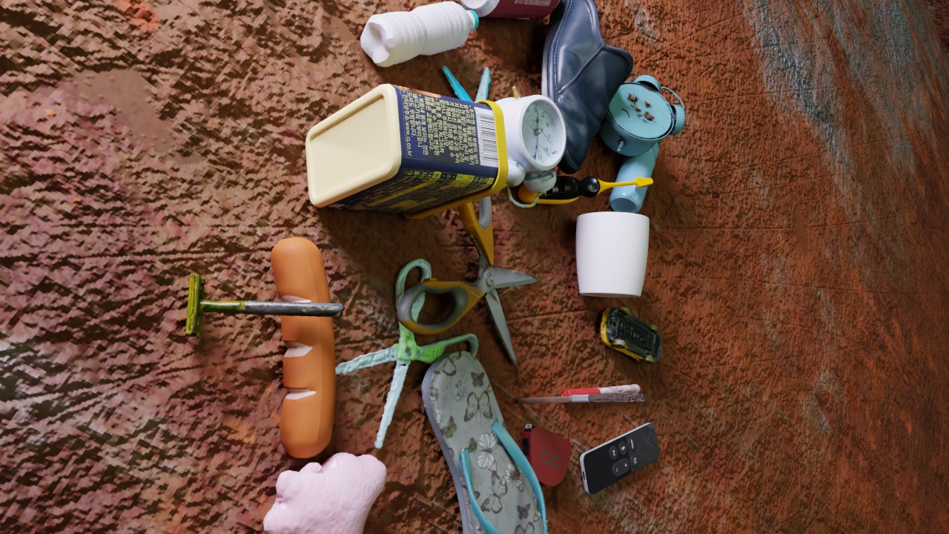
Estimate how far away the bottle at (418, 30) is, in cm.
64.1
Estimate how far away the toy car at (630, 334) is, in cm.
81.7
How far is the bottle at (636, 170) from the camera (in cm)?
86.6
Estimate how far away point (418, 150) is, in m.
0.51
